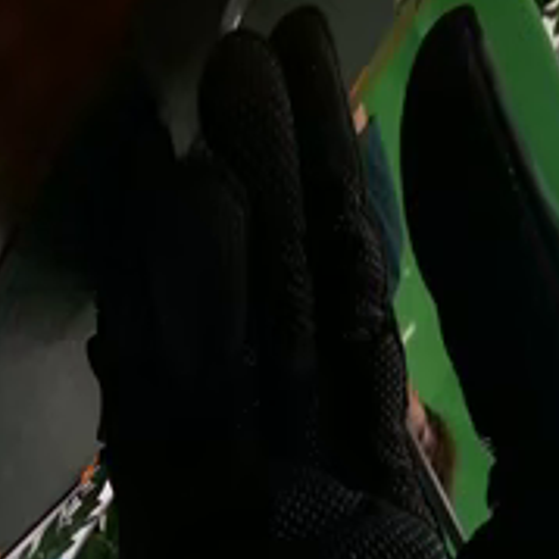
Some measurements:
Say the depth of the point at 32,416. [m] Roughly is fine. 0.13 m
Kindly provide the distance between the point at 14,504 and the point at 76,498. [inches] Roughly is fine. 4 in
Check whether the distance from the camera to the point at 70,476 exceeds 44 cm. No
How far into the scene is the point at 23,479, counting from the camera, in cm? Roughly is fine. 15 cm
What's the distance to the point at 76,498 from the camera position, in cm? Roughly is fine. 26 cm
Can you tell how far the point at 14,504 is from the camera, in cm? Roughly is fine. 16 cm
